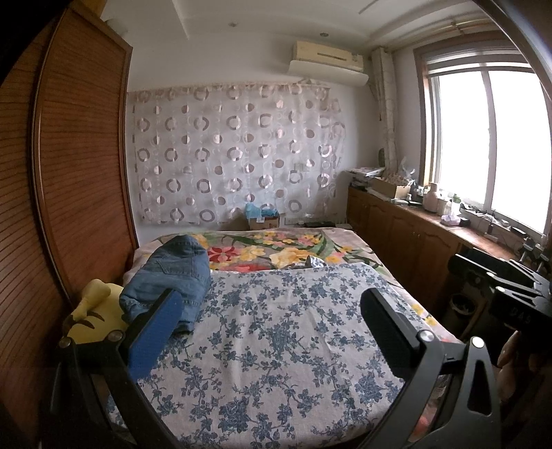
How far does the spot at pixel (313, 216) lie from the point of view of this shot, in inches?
It's 90.7 inches away.
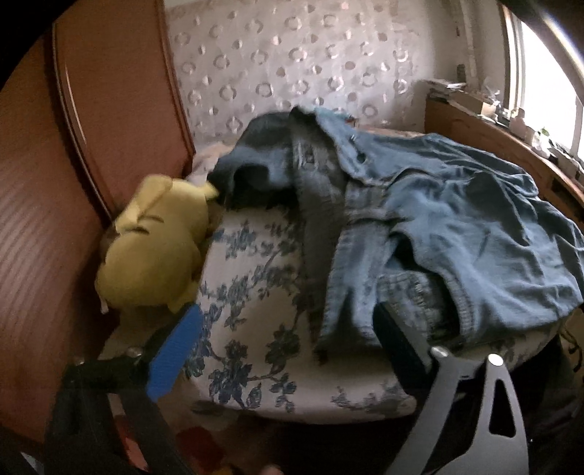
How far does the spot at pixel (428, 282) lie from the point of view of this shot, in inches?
It's 6.1 inches away.
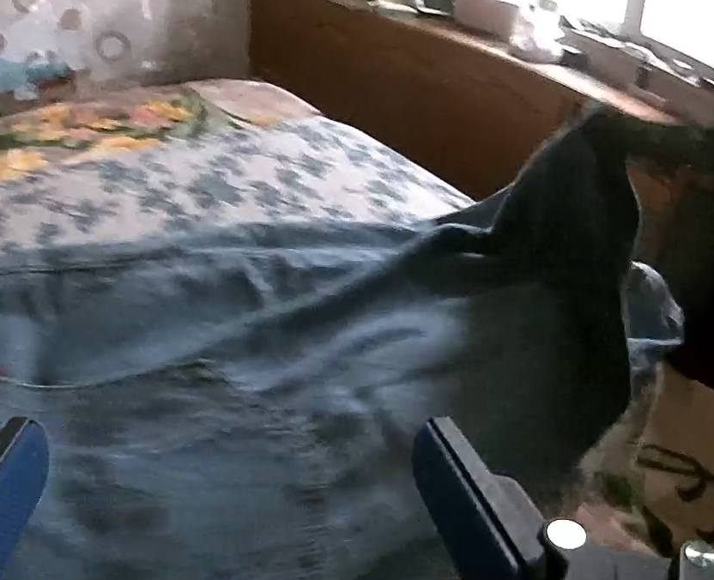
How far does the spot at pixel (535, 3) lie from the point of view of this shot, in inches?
It's 59.5 inches away.
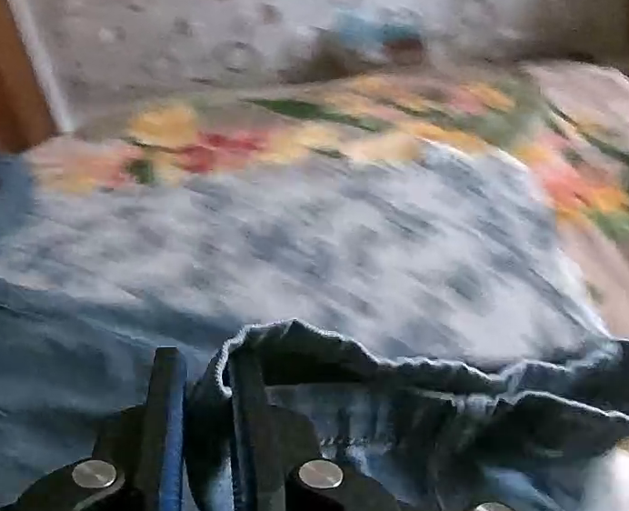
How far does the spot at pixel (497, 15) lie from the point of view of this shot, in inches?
It's 71.4 inches away.
